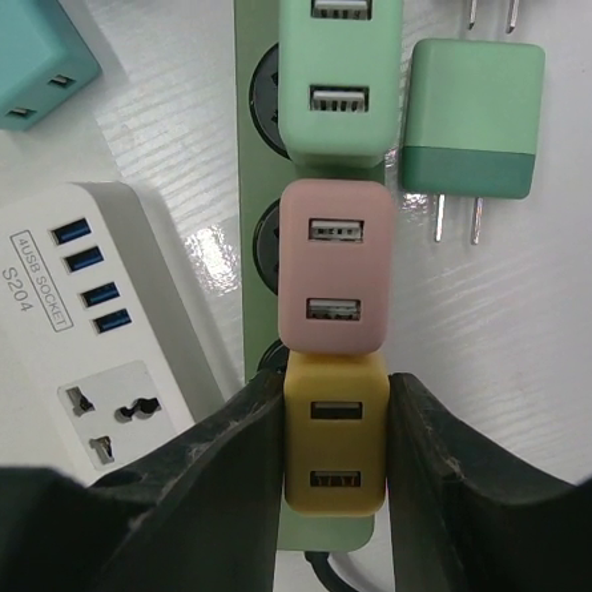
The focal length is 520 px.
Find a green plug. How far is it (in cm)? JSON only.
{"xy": [474, 100], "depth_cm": 15.6}
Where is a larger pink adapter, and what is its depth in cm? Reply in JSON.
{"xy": [338, 222], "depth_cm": 11.6}
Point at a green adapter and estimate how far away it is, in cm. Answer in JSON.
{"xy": [341, 45], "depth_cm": 10.6}
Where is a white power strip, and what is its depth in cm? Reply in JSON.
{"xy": [72, 266], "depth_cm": 17.0}
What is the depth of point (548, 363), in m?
0.20
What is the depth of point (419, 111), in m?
0.16
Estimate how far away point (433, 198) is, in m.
0.19
